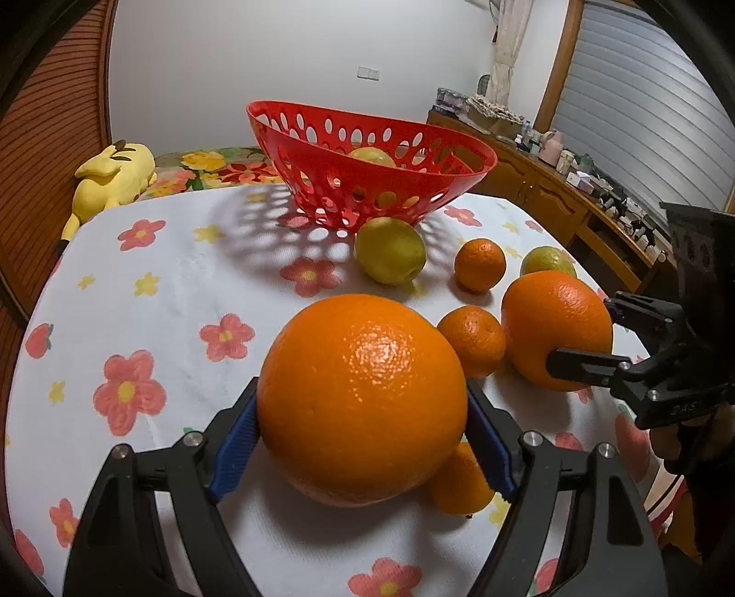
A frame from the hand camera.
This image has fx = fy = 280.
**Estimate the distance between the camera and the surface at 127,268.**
About 172 mm from the camera.

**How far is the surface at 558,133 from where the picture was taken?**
That's 1205 mm.

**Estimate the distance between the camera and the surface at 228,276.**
191 mm, roughly.

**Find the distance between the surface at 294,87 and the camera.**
Depth: 1481 mm.

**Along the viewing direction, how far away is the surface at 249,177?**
909 mm, roughly.

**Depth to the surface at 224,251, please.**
It's 208 mm away.

